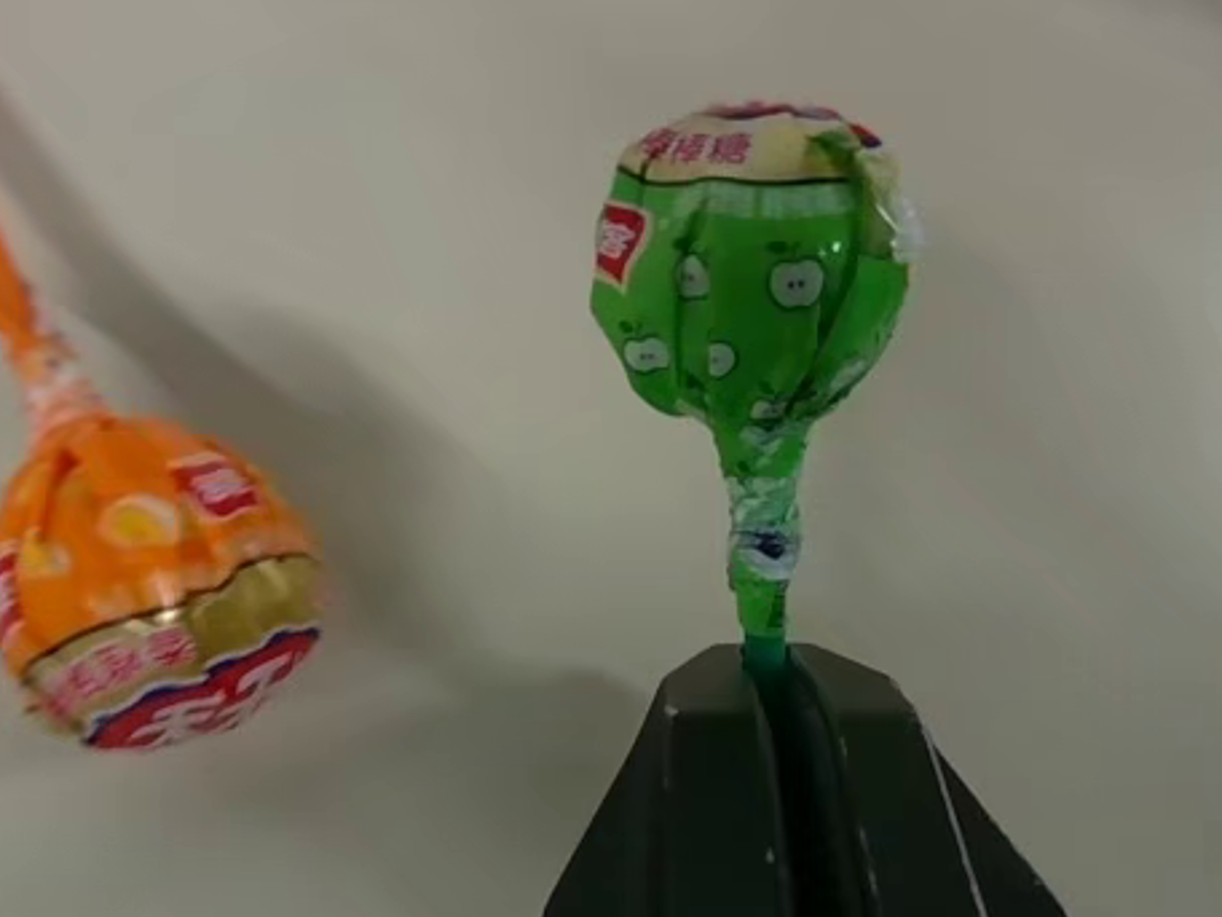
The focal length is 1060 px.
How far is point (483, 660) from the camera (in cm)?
10.6
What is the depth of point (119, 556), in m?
0.090
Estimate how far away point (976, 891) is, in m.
0.065
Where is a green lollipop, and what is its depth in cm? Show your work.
Position in the image: (749, 264)
Endpoints: (591, 304), (846, 396)
Size in the image = √((846 - 591)² + (396 - 304)²) = 271 px
Actual size ≈ 2.3 cm
Distance = focal length × actual size / size in the image = 1060 × 2.3 / 271 = 9.0 cm
